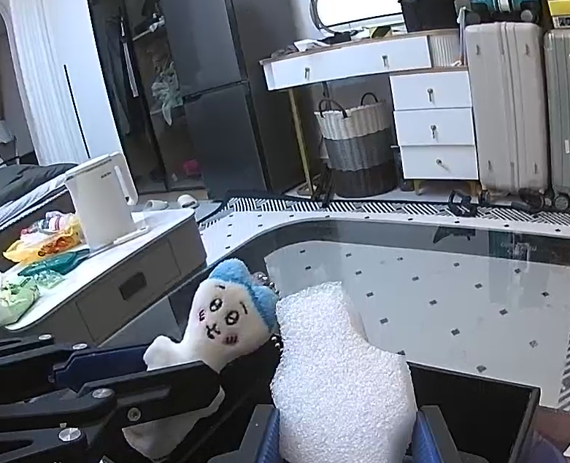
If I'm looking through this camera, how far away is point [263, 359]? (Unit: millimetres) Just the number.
250
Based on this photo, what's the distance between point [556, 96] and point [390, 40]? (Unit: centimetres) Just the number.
70.5
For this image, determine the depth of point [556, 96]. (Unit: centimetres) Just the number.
142.0
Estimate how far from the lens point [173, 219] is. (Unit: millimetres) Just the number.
1184
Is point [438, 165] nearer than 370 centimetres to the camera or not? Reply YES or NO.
YES
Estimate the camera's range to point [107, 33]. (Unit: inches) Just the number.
106.7
